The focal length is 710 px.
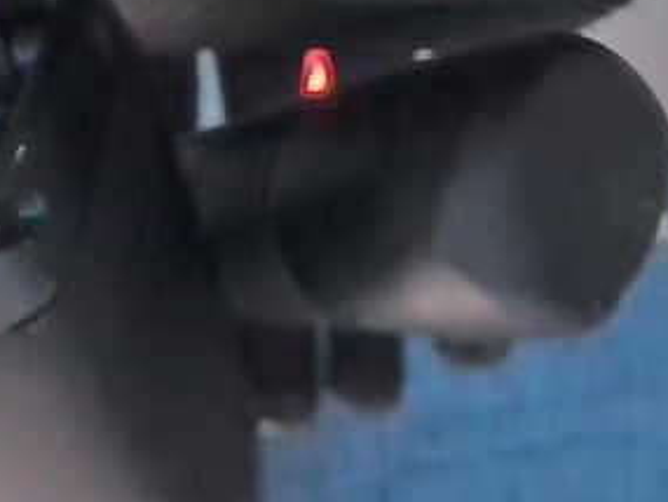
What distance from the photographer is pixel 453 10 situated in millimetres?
75

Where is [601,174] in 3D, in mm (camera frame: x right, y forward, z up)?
(27, 76, 8)

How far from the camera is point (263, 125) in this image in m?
0.09

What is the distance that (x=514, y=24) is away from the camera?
0.08m

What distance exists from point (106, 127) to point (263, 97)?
1.48 inches

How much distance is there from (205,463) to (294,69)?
0.175ft

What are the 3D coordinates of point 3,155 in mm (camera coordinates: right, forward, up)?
(-27, 57, 8)

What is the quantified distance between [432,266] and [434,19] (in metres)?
0.03

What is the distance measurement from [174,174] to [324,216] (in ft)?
0.06

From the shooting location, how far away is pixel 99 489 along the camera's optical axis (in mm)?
78

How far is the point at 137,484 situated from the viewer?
0.262ft

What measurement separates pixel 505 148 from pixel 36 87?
0.142 ft

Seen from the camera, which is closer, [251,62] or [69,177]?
[69,177]

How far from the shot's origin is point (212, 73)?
10.1 cm

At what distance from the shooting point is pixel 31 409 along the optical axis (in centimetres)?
6.9

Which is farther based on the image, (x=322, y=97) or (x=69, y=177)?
(x=322, y=97)

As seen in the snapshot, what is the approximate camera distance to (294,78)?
0.10m

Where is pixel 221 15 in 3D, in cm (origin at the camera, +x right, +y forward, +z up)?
(-1.2, 7.7, 2.5)

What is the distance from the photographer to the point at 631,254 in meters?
0.08

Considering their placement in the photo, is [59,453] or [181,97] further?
[181,97]
